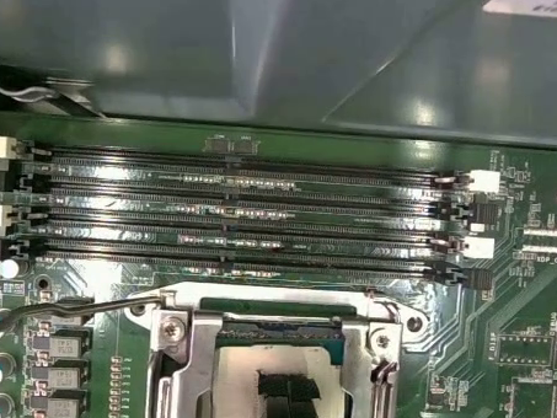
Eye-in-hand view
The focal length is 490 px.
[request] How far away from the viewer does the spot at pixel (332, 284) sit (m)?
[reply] 0.167 m
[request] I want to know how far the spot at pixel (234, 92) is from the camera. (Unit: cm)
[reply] 13.5 cm
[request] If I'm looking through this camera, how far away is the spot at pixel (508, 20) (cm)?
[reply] 6.8 cm
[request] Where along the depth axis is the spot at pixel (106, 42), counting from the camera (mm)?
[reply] 99 mm
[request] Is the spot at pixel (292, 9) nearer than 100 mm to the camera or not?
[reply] yes
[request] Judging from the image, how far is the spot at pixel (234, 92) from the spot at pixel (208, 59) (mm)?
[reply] 28 mm
